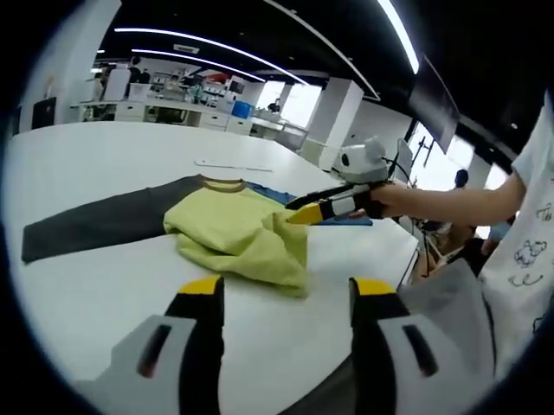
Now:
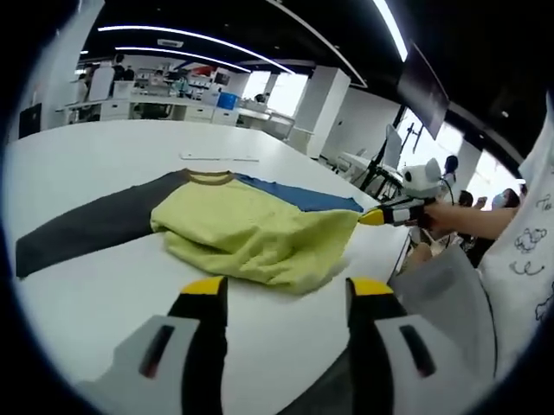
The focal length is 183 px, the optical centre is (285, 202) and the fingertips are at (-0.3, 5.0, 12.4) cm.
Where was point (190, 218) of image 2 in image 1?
[203, 222]
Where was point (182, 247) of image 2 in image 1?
[193, 250]
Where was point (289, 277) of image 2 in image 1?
[296, 281]
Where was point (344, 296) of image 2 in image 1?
[348, 296]
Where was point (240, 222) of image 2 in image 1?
[250, 229]
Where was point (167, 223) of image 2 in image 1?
[180, 226]
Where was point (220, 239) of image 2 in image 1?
[231, 245]
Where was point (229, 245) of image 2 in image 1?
[240, 250]
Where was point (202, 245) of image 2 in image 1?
[213, 250]
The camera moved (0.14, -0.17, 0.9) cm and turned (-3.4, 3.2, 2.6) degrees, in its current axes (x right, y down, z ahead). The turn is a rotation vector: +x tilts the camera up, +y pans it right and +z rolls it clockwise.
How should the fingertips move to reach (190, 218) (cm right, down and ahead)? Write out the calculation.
In image 1: (203, 222)
Lens distortion: small
Corrected for the turn = (203, 222) rotated by (3.4, -3.2, -2.6) degrees = (192, 215)
Shift in y = 215 - 218 = -3 px, too small to triangulate
Depth ~ 26.7 cm
Right of the camera ~ -15.2 cm
Down from the camera ~ 2.5 cm
Offset = (right, down, depth) - fingertips = (-15.2, 2.5, 26.7) - (-0.3, 5.0, 12.4) = (-14.9, -2.5, 14.3) cm
If I closed now, would that point be between the fingertips? no
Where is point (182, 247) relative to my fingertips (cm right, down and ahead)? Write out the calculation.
In image 1: (193, 250)
Lens distortion: too large to triangulate
Depth ~ 21.6 cm
Right of the camera ~ -14.1 cm
Down from the camera ~ 6.2 cm
Offset = (right, down, depth) - fingertips = (-14.1, 6.2, 21.6) - (-0.3, 5.0, 12.4) = (-13.8, 1.2, 9.2) cm
If I closed now, would that point be between the fingertips? no
